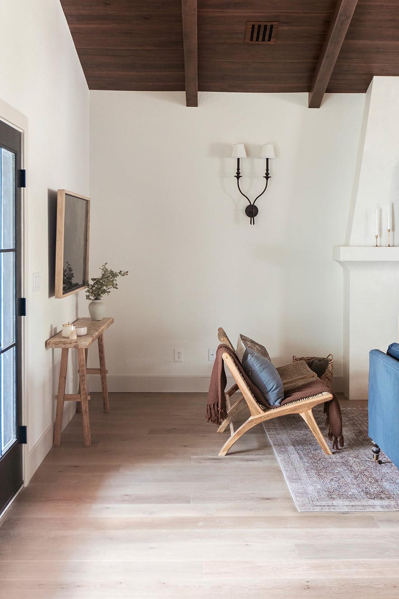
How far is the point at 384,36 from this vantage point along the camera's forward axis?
4.32 meters

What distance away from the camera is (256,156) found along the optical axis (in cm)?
516

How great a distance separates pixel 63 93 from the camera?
409cm

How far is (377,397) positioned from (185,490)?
4.35 feet

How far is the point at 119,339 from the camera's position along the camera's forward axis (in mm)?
5324

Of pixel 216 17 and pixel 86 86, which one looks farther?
pixel 86 86

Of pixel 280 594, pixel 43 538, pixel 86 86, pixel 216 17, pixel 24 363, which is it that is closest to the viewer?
pixel 280 594

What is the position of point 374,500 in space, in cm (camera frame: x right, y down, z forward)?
(99, 113, 316)

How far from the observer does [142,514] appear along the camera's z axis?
3008mm

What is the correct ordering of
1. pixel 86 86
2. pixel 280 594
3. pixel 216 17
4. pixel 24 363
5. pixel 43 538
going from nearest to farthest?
pixel 280 594, pixel 43 538, pixel 24 363, pixel 216 17, pixel 86 86

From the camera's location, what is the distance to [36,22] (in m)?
3.40

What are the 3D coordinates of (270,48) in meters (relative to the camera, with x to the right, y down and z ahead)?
(0.61, -2.15, 4.47)

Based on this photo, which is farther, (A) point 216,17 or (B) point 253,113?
(B) point 253,113

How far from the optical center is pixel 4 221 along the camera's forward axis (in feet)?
9.76

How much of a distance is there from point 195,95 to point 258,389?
9.11 ft

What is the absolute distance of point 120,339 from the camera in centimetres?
533

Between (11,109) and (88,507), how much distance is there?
2.24 metres

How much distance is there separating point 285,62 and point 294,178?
109 cm

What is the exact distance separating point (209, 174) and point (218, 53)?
1126 millimetres

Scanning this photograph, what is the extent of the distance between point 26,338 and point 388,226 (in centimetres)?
342

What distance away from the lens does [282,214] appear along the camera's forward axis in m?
5.24

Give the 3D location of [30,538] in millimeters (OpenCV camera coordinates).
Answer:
(-836, 1176, 2775)
